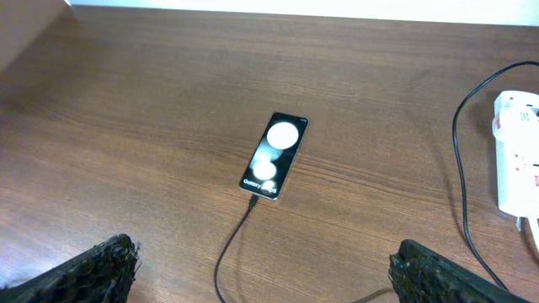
1. Does the width of the phone @ (x=263, y=180) exceed 5 in? (Y/N)
N
2. the depth at the white adapter @ (x=515, y=122)?
15.0 in
